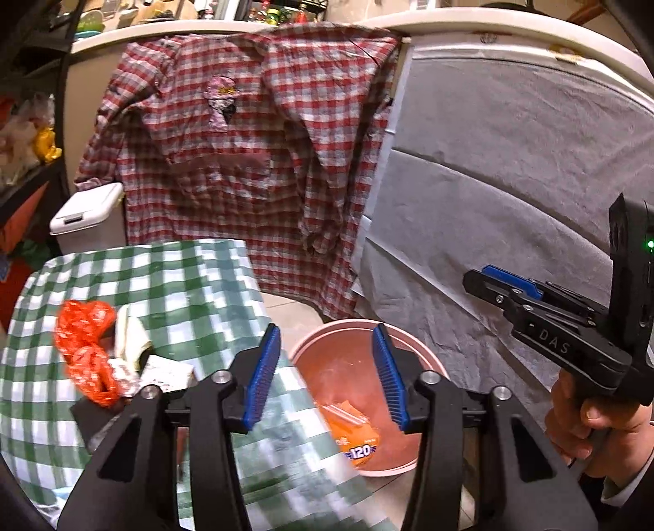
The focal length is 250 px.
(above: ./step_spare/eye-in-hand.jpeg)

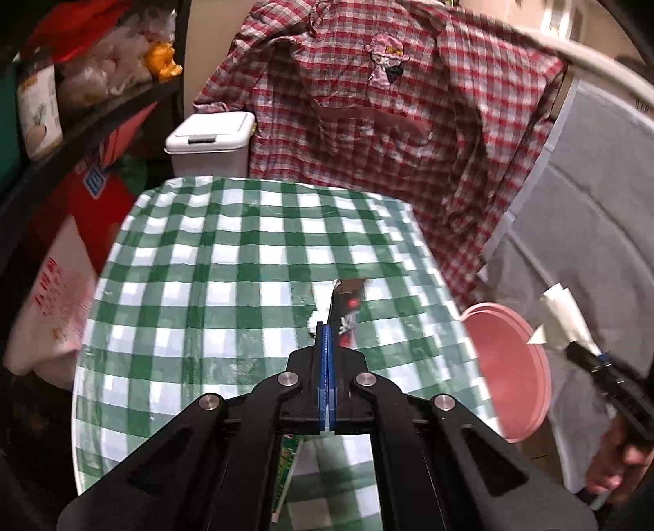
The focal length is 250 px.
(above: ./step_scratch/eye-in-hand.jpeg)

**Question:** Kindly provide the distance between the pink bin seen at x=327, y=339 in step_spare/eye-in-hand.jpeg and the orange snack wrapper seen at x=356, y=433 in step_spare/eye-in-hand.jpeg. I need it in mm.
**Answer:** around 218 millimetres

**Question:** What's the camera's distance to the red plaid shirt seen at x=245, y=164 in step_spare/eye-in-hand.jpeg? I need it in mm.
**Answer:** around 567 millimetres

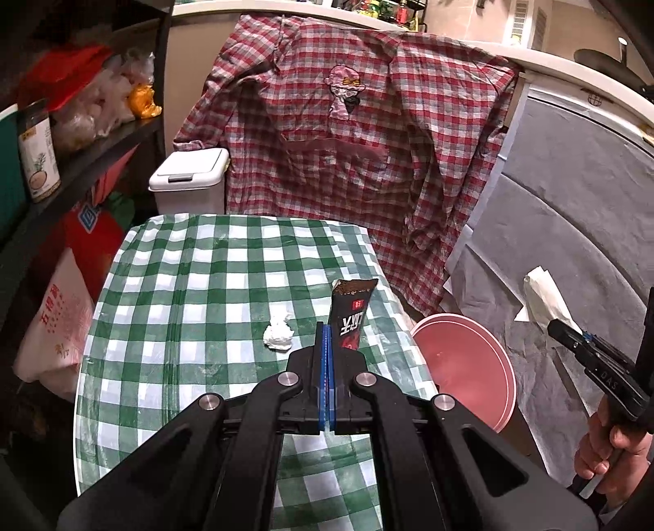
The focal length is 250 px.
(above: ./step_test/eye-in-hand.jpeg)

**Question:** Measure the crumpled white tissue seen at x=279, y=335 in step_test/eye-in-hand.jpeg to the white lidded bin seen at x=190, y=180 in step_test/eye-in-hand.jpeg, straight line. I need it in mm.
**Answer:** around 451 millimetres

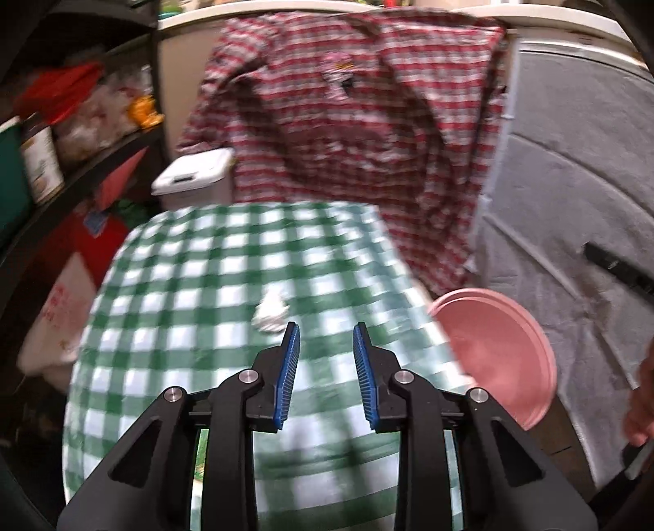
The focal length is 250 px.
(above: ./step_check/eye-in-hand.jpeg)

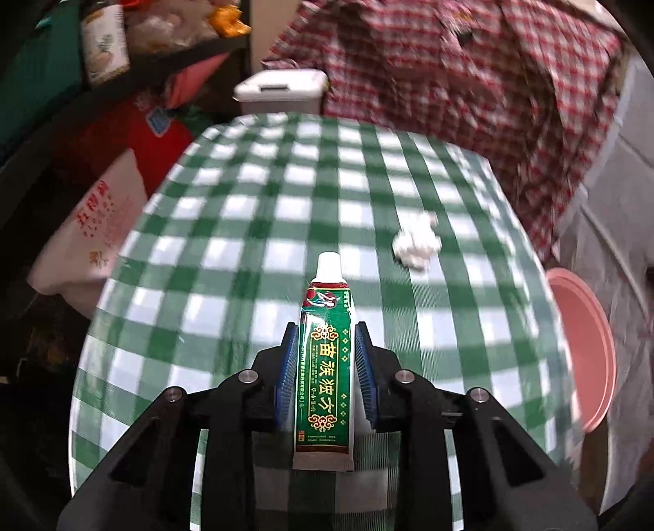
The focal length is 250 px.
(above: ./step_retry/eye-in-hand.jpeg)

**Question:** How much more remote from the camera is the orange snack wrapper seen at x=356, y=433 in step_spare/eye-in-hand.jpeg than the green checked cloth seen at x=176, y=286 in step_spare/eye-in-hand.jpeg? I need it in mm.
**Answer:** around 81 millimetres

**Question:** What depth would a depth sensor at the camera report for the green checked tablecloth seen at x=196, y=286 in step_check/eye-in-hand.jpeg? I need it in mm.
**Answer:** around 304 millimetres

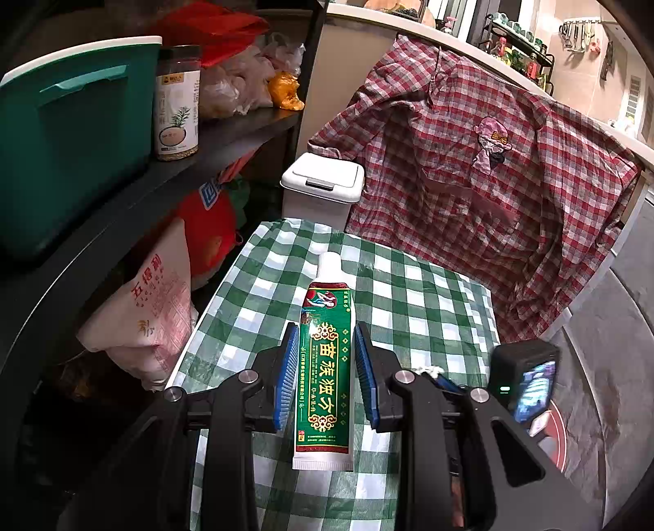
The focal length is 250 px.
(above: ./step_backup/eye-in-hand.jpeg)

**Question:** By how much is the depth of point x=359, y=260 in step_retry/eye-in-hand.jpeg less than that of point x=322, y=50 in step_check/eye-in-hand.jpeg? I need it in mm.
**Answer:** 272 millimetres

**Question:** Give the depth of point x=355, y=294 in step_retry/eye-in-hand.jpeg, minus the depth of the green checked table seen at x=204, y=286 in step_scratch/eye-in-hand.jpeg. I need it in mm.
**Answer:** -68 millimetres

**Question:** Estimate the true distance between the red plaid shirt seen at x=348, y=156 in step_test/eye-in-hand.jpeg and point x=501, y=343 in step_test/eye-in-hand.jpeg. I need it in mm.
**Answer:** around 604 millimetres

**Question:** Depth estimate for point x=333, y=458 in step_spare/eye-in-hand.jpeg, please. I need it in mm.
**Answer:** around 190 millimetres

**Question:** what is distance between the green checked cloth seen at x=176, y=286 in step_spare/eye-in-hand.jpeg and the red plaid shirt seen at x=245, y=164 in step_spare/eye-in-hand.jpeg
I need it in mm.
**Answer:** around 373 millimetres

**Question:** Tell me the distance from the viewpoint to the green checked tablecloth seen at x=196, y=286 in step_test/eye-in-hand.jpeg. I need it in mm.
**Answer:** around 331 millimetres

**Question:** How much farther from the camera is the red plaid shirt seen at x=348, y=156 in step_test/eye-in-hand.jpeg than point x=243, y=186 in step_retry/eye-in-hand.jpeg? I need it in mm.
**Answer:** 388 millimetres

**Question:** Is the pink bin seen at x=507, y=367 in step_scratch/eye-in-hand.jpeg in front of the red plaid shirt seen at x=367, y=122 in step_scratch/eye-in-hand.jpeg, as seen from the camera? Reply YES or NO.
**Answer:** YES

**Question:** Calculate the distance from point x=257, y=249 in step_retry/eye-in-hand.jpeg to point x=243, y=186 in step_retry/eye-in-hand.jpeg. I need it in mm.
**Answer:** around 94 millimetres

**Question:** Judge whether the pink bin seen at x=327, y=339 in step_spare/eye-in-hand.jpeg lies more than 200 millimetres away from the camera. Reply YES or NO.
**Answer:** YES

